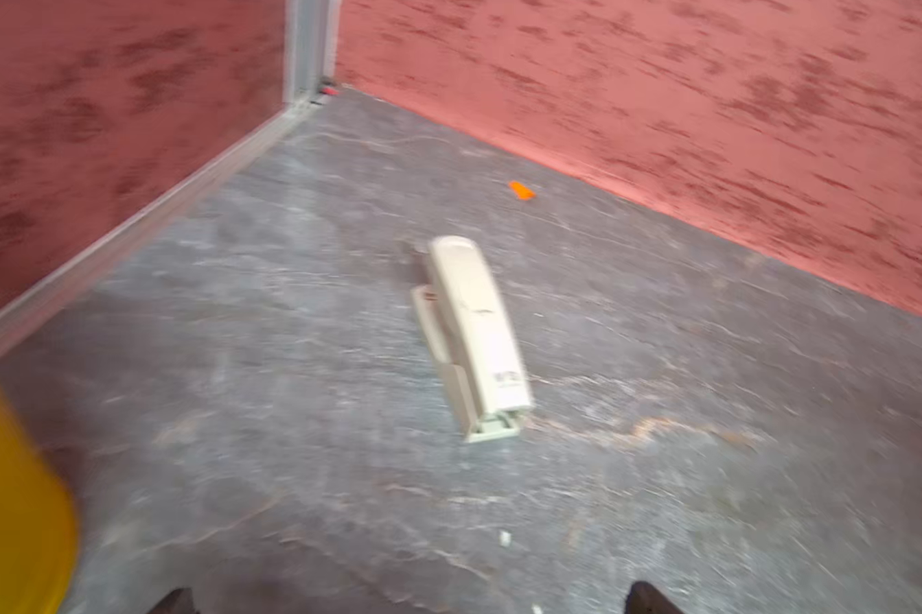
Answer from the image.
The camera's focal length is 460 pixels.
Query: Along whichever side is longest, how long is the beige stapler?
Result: 105 mm
